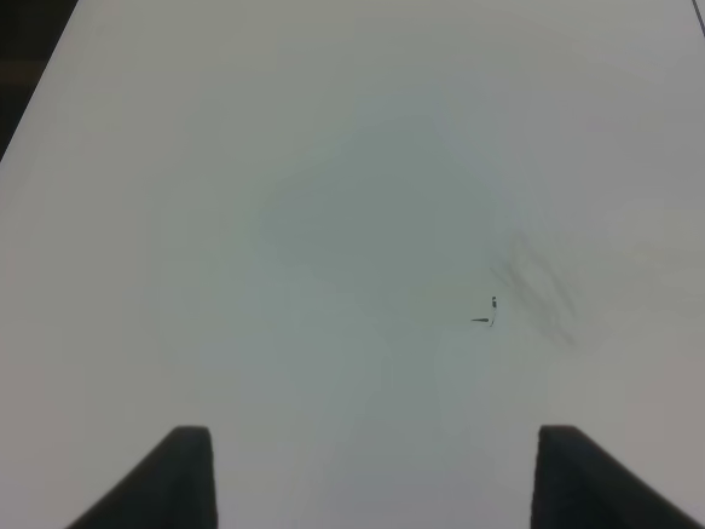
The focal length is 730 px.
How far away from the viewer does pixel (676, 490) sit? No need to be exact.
14 in or so.
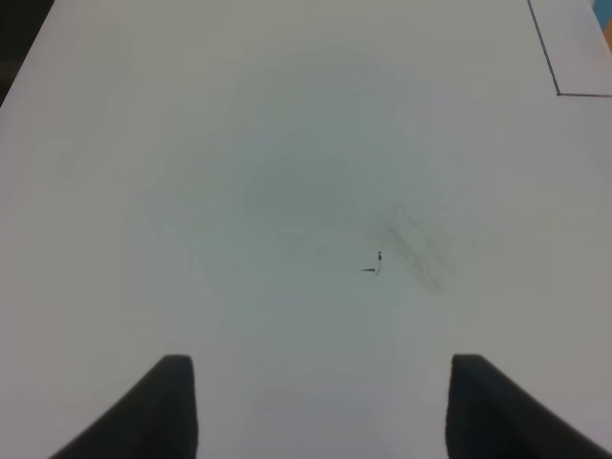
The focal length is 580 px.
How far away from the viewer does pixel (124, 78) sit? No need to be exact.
22 in or so.
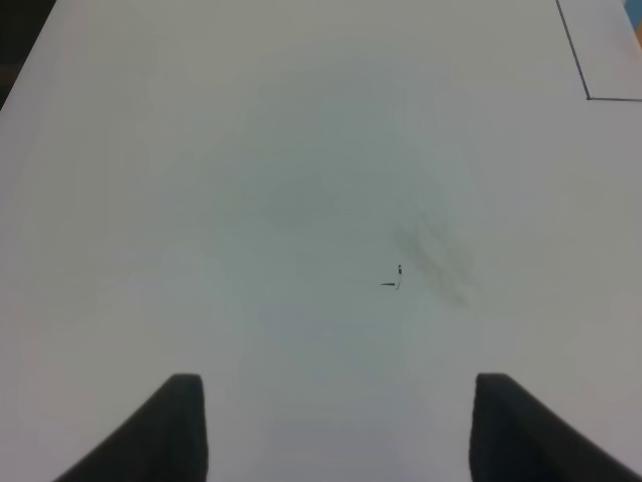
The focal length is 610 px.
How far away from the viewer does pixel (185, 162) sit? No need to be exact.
19 in or so.
